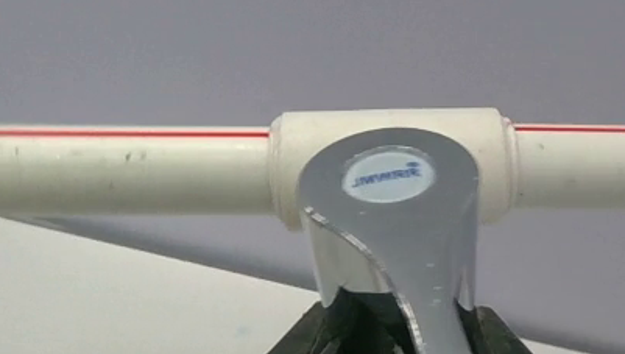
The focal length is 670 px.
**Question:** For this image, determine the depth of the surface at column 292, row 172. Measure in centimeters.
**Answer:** 18.7 cm.

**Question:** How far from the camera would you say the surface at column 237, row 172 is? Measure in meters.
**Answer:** 0.196 m.

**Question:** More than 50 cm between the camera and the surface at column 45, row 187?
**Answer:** Nope.

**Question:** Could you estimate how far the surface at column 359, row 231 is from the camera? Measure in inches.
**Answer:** 5.7 in.

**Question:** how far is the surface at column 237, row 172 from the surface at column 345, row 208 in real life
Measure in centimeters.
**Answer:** 5.3 cm.

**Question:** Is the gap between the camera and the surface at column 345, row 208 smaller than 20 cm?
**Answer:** Yep.

